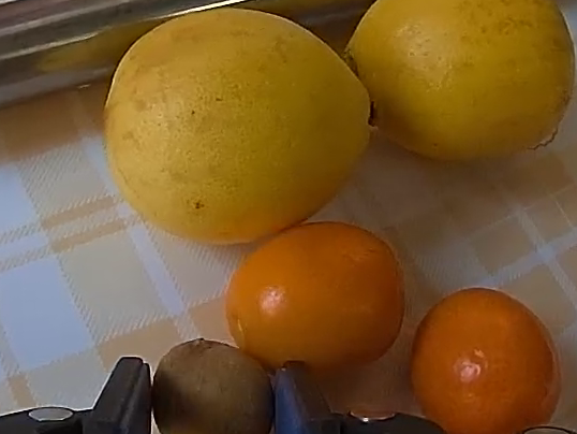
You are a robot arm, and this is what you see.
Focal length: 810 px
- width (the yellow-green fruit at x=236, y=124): 0.061 meters.
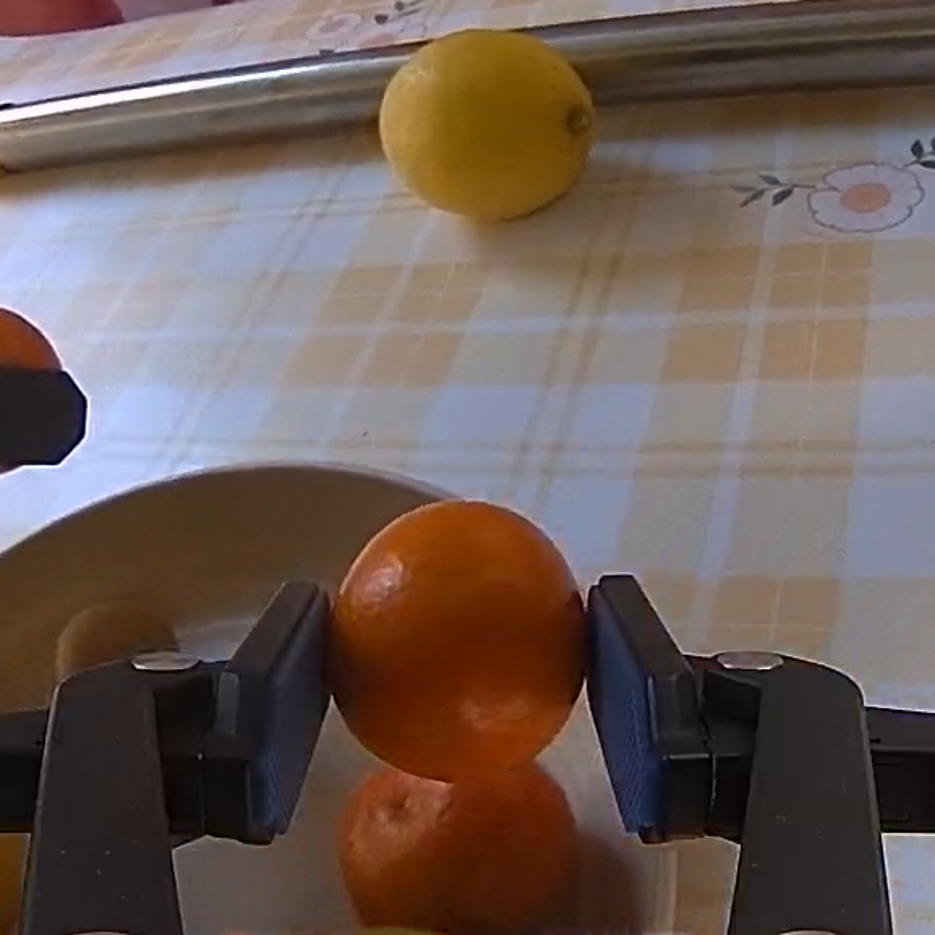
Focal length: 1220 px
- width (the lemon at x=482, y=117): 0.060 meters.
